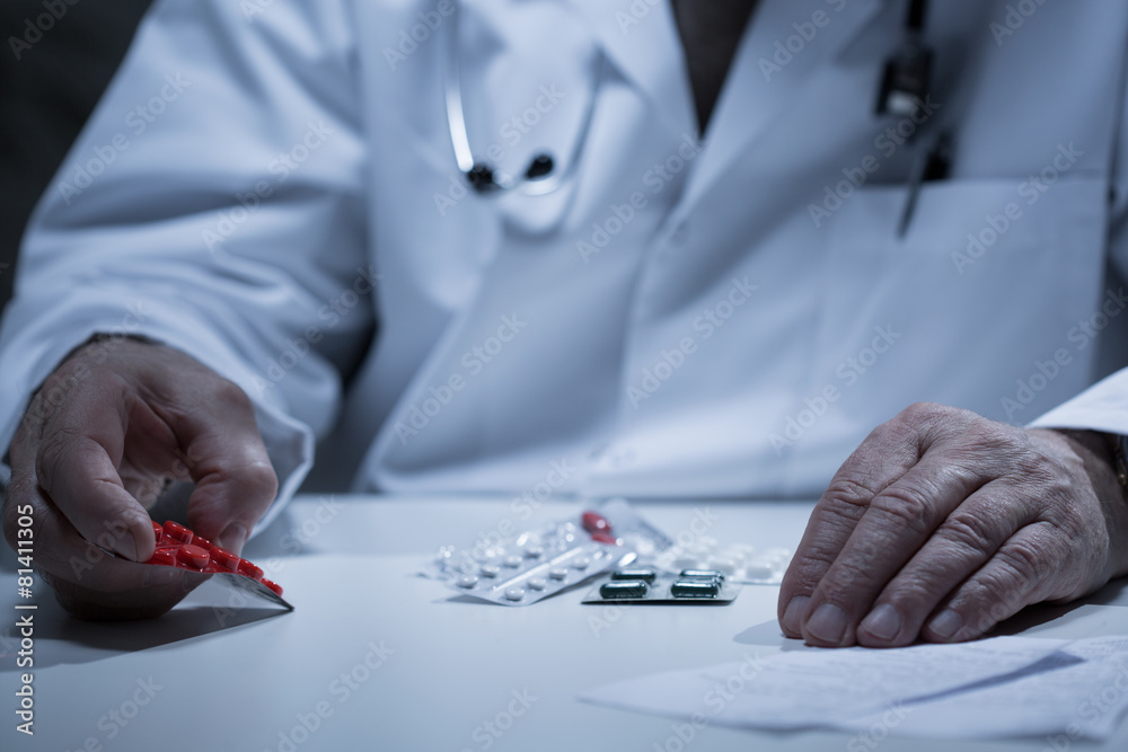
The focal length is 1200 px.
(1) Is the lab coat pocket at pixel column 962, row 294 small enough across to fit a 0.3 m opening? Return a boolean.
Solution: True
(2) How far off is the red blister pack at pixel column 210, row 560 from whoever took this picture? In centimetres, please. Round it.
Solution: Approx. 39 cm
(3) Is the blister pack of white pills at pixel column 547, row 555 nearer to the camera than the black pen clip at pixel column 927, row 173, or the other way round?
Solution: The blister pack of white pills
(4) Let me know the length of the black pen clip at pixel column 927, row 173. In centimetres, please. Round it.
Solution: Approx. 6 cm
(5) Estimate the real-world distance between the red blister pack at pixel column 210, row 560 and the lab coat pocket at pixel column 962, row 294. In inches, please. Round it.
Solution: Approx. 15 in
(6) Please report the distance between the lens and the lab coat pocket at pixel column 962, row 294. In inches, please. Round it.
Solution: Approx. 23 in
